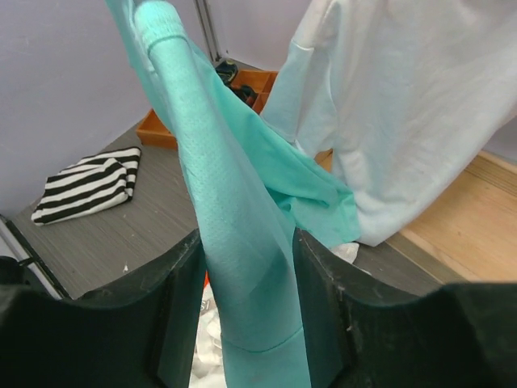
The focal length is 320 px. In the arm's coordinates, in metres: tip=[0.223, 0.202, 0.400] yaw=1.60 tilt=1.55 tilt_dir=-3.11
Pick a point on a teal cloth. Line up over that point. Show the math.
Teal cloth: pixel (239, 166)
Spot straight below the gripper: (249, 235)
Gap right in the picture ≈ 0.001 m
Gap up in the picture ≈ 0.012 m
Picture right, in the arm's axes = (cos(yaw), sin(yaw)) = (cos(1.60), sin(1.60)) = (-0.029, 1.000)
Picture up, in the arm's axes = (-sin(yaw), cos(yaw)) = (-1.000, -0.029)
Move = gap right × picture right + gap up × picture up = 0.001 × (-0.029, 1.000) + 0.012 × (-1.000, -0.029) = (-0.012, 0.001) m
Goal = tip + move = (0.223, 0.202) + (-0.012, 0.001) = (0.211, 0.203) m
Distance to move = √((-0.012)² + 0.001²) = 0.012 m
Already lined up (within 0.02 m)? 0.012 < 0.02, so yes
